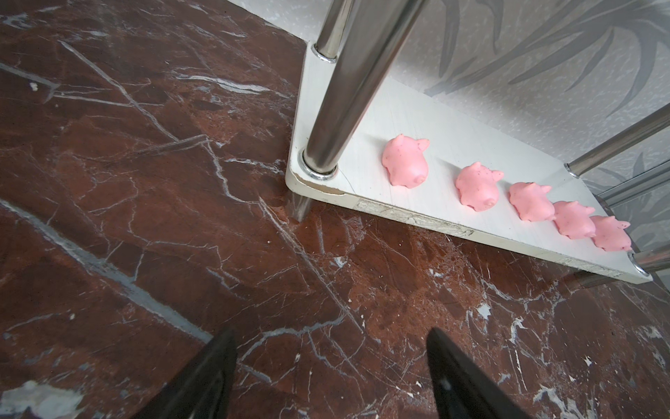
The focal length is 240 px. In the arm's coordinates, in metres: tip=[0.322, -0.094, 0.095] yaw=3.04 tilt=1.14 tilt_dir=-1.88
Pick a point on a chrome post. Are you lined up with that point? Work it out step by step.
Chrome post: pixel (382, 22)
Going straight down, the gripper lands at: (279, 364)
Offset right in the picture ~ -0.008 m, after correcting for the viewing angle (in raw pixels, the point is right of the landing spot)
Offset up in the picture ~ 0.102 m
Picture right, in the arm's axes = (cos(yaw), sin(yaw)) = (cos(3.04), sin(3.04)) = (-0.995, 0.101)
Picture up, in the arm's axes = (-sin(yaw), cos(yaw)) = (-0.101, -0.995)
Move = offset right * picture right + offset up * picture up = -0.008 * (-0.995, 0.101) + 0.102 * (-0.101, -0.995) = (-0.002, -0.102) m
Target = tip + move = (0.322, -0.094) + (-0.002, -0.102) = (0.320, -0.196) m
Length of the move = sqrt((-0.002)**2 + (-0.102)**2) = 0.102 m
Lined up (within 0.02 m)? 0.102 >= 0.02, so no
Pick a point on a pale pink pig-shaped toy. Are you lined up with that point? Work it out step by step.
Pale pink pig-shaped toy: pixel (403, 160)
Going straight down, the gripper lands at: (279, 364)
Offset right in the picture ~ 0.061 m
Offset up in the picture ~ 0.122 m
Picture right, in the arm's axes = (cos(yaw), sin(yaw)) = (cos(3.04), sin(3.04)) = (-0.995, 0.101)
Picture up, in the arm's axes = (-sin(yaw), cos(yaw)) = (-0.101, -0.995)
Move = offset right * picture right + offset up * picture up = 0.061 * (-0.995, 0.101) + 0.122 * (-0.101, -0.995) = (-0.073, -0.115) m
Target = tip + move = (0.322, -0.094) + (-0.073, -0.115) = (0.249, -0.209) m
Length of the move = sqrt((-0.073)**2 + (-0.115)**2) = 0.136 m
Lined up (within 0.02 m)? 0.136 >= 0.02, so no
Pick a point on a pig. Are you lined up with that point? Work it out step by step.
Pig: pixel (475, 181)
Going straight down, the gripper lands at: (279, 364)
Offset right in the picture ~ 0.144 m
Offset up in the picture ~ 0.130 m
Picture right, in the arm's axes = (cos(yaw), sin(yaw)) = (cos(3.04), sin(3.04)) = (-0.995, 0.101)
Picture up, in the arm's axes = (-sin(yaw), cos(yaw)) = (-0.101, -0.995)
Move = offset right * picture right + offset up * picture up = 0.144 * (-0.995, 0.101) + 0.130 * (-0.101, -0.995) = (-0.156, -0.115) m
Target = tip + move = (0.322, -0.094) + (-0.156, -0.115) = (0.166, -0.209) m
Length of the move = sqrt((-0.156)**2 + (-0.115)**2) = 0.194 m
Lined up (within 0.02 m)? 0.194 >= 0.02, so no
